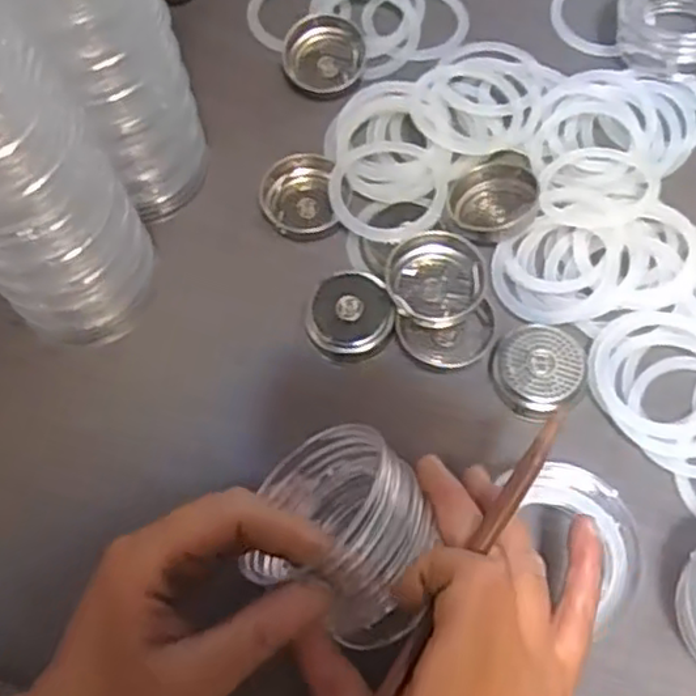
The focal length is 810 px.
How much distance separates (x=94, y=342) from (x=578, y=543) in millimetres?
236

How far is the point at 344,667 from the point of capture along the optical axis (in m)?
0.282

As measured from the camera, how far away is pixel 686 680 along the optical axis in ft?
1.036

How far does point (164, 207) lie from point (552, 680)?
0.944 feet

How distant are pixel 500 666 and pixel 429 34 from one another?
347 millimetres

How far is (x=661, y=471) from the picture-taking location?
350 millimetres

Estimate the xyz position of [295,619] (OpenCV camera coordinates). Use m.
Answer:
(-0.017, 0.088, 0.264)

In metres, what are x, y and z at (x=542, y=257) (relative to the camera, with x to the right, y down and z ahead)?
(0.095, -0.044, 0.395)

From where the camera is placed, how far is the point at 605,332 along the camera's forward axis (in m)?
0.370

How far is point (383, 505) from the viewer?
0.283 meters

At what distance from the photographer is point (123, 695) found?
0.256m

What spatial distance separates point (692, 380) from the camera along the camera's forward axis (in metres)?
0.368

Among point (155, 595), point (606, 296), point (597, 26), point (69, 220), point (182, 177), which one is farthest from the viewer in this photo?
point (597, 26)

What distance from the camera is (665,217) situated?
0.388 meters

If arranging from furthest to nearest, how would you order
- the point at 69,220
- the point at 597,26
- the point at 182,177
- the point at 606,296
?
1. the point at 597,26
2. the point at 182,177
3. the point at 606,296
4. the point at 69,220

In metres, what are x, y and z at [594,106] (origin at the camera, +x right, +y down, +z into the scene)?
(0.130, -0.128, 0.426)

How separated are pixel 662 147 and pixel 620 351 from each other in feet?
0.389

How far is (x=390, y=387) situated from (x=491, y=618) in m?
0.145

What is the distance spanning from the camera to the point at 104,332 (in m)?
0.387

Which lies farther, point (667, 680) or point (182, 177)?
point (182, 177)

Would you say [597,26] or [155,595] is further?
[597,26]

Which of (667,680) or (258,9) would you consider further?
(258,9)

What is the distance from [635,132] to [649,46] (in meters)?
0.065
